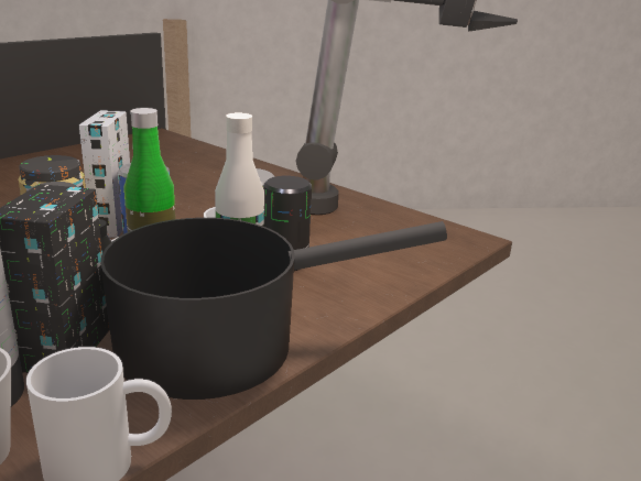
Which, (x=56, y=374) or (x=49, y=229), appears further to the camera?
(x=49, y=229)

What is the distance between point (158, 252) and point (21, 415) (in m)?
0.23

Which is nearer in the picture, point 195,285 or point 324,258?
point 324,258

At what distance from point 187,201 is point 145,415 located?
0.57m

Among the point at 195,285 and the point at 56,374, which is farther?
the point at 195,285

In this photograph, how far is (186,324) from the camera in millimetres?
589

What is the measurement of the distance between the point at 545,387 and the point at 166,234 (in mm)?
1793

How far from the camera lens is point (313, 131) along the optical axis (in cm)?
105.2

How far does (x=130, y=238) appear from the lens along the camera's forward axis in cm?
71.1

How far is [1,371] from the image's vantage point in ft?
1.78

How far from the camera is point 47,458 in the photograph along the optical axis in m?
0.50

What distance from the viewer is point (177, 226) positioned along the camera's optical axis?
75.1 cm

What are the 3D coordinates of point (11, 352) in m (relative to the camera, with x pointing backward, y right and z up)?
(-0.594, -0.291, -0.106)

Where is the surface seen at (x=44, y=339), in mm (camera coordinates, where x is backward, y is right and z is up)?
(-632, -276, -99)

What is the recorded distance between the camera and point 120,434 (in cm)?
51.6

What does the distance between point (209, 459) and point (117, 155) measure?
1126mm

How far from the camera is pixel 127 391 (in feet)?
1.68

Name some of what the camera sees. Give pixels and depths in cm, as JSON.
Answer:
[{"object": "box", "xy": [53, 270], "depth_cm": 59.7}, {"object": "can", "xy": [289, 208], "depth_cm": 84.9}, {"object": "mug", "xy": [89, 423], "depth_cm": 48.5}]
